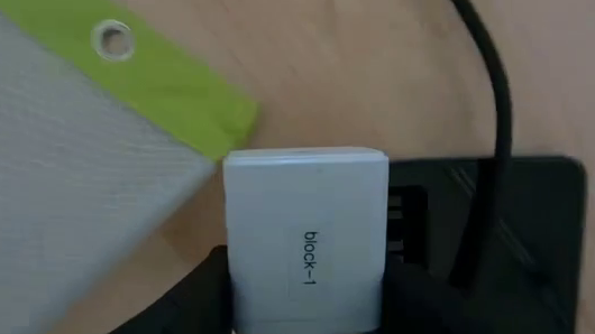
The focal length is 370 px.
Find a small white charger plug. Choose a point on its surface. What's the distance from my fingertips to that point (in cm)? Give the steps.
Where the fingertips would meet: at (299, 259), depth ≈ 10.9 cm
Small white charger plug: at (305, 194), depth ≈ 8.0 cm
Forward = object depth − fingertip depth = 8.0 − 10.9 = -2.9 cm
Right of the fingertips ≈ -0.2 cm
Down from the fingertips ≈ -1.9 cm
Total distance = √(forward² + right² + down²) = √((-2.9)² + (-0.2)² + (-1.9)²) = 3.5 cm
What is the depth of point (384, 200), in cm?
8.1
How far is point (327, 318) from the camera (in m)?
0.09
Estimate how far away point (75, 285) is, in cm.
13.6
